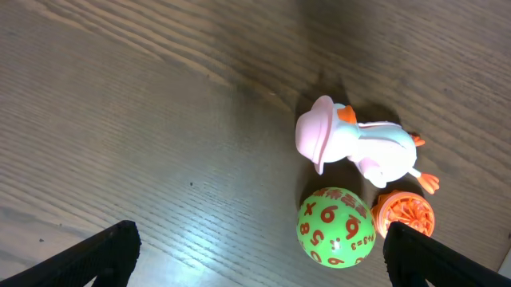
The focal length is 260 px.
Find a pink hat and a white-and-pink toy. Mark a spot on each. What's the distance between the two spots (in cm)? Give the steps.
Pink hat: pixel (314, 131), depth ≈ 21.7 cm
White-and-pink toy: pixel (377, 144), depth ≈ 21.6 cm
Gap in the image plane ≈ 5.3 cm
Depth gap = 21.7 − 21.6 = 0.1 cm
Distance = √(gap in the image plane² + depth gap²) = √(5.3² + 0.1²) = 5.3 cm
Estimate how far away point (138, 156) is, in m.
0.258
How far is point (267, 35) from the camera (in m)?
0.261
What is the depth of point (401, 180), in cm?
26.2
